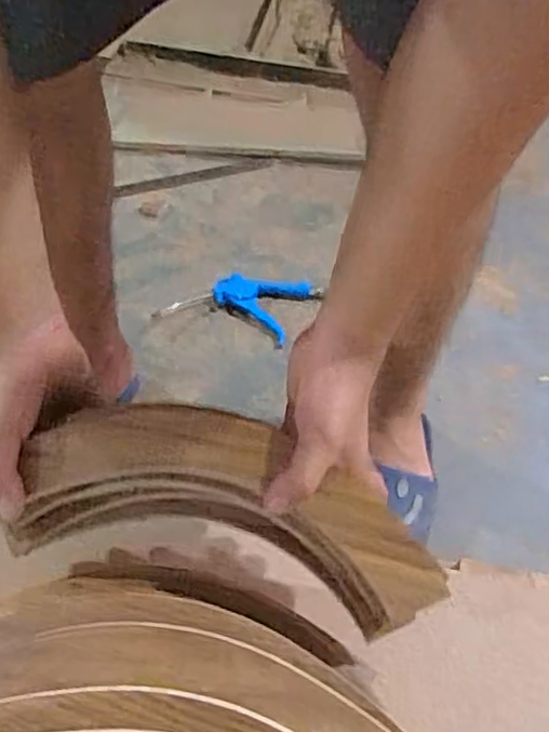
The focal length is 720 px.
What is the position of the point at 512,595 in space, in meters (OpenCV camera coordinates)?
(0.222, 0.214, 0.665)

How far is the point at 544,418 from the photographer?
1.012m

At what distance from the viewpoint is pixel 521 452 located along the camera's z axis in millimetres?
967

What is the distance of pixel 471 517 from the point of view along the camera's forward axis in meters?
0.892

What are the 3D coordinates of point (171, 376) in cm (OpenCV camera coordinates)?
(-13.9, 1.6, 96.7)

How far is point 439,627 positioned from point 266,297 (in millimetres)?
575

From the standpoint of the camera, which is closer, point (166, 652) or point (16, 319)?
point (166, 652)

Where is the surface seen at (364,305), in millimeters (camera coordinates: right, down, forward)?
(60, -39, 493)

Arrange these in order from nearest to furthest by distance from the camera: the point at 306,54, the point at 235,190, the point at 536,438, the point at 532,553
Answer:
the point at 532,553, the point at 536,438, the point at 235,190, the point at 306,54

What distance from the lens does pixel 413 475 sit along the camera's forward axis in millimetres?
839

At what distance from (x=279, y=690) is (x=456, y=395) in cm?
65.0

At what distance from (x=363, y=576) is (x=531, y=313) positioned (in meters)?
0.815

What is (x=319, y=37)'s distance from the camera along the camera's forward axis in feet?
5.135

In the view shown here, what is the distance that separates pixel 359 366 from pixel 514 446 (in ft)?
1.787

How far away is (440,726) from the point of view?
57.1cm

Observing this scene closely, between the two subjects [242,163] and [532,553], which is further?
[242,163]

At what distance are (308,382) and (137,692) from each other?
0.768 feet

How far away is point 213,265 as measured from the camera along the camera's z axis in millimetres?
1130

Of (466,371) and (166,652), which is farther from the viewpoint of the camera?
(466,371)

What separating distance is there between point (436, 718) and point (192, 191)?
0.866 metres

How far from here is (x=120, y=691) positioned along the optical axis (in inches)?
16.37

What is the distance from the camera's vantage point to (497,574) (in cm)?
68.2

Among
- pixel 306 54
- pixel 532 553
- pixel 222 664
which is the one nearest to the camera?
pixel 222 664
